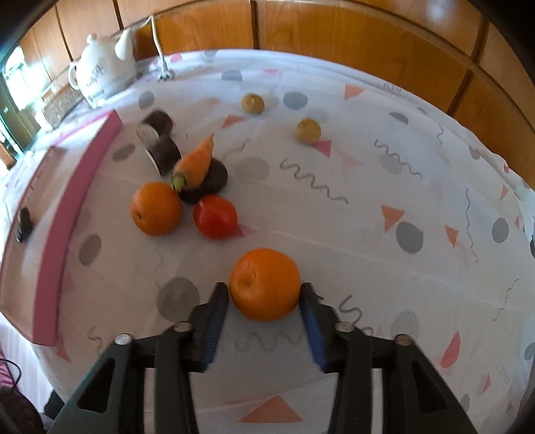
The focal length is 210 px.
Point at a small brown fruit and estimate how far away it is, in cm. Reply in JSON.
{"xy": [253, 104], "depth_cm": 19.8}
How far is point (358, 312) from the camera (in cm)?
12.0
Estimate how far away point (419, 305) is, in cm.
11.8
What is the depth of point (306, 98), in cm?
21.3
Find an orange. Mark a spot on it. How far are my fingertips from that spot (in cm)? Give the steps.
Where the fingertips would meet: at (264, 289), depth ≈ 12.9 cm
Orange: at (264, 285), depth ≈ 10.0 cm
Ahead = object depth - fingertip depth = 10.0 - 12.9 = -2.9 cm
Right of the fingertips ≈ 0.0 cm
Down from the fingertips ≈ -1.0 cm
Distance = √(ahead² + right² + down²) = √((-2.9)² + 0.0² + (-1.0)²) = 3.1 cm
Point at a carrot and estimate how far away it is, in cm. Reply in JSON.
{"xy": [190, 171], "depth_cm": 12.2}
